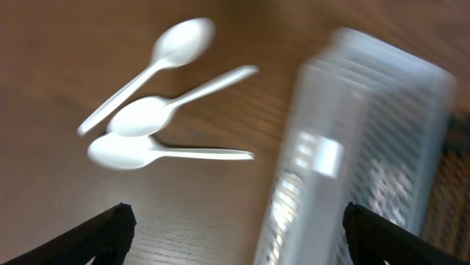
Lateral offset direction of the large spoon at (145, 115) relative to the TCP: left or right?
Left
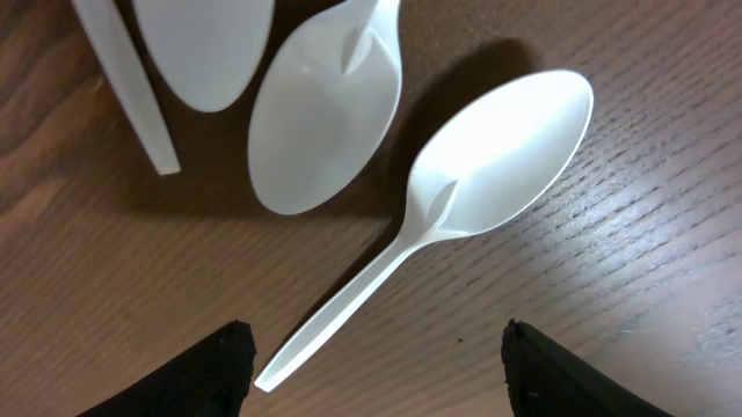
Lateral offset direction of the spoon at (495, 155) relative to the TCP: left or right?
Right
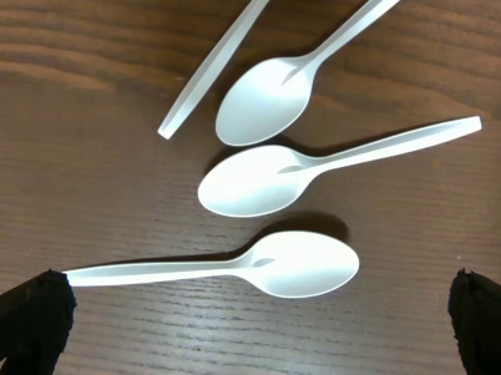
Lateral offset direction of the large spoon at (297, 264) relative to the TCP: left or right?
Right
